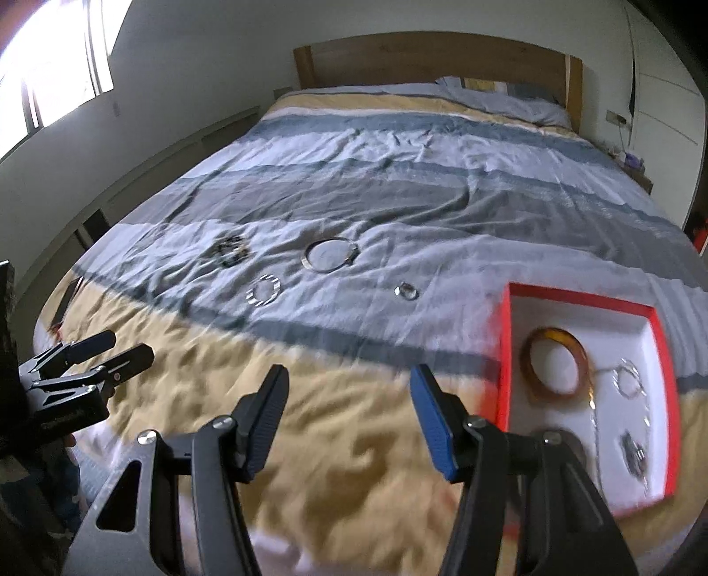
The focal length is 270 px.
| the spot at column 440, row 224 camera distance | 0.345 meters |
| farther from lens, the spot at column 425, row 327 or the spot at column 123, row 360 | the spot at column 425, row 327 |
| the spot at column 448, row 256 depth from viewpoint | 0.302 meters |
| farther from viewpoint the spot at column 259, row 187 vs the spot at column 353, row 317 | the spot at column 259, row 187 |
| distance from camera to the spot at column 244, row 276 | 0.325 meters |
